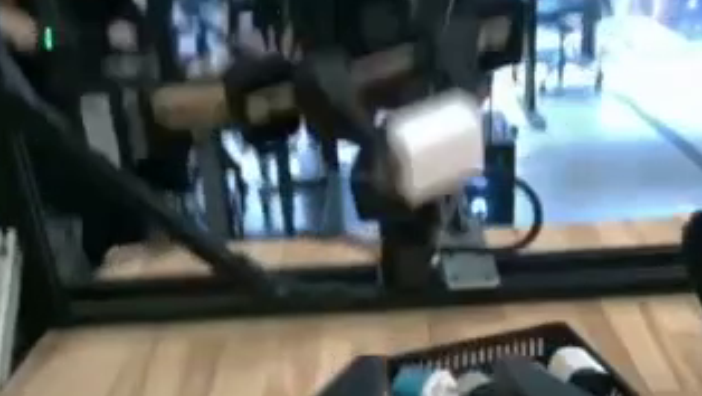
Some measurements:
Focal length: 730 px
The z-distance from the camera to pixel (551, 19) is 405.0 centimeters.
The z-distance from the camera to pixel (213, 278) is 74.4 centimeters.
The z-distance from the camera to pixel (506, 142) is 234.2 centimeters.
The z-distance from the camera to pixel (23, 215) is 67.4 centimeters.
